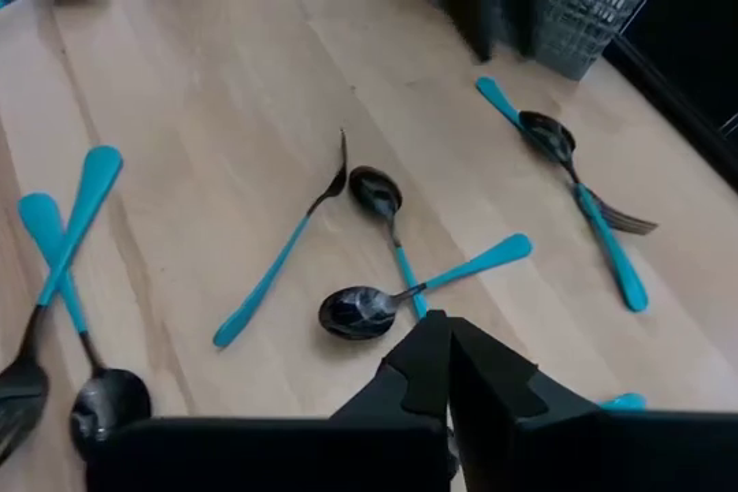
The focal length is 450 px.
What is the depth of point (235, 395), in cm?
23.2
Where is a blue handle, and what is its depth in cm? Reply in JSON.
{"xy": [511, 250], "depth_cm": 32.1}
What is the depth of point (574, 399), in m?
0.063
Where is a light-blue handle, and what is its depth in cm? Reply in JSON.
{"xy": [630, 284], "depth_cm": 32.6}
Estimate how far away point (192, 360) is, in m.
0.236
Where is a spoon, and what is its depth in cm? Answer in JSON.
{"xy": [357, 312], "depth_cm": 24.5}
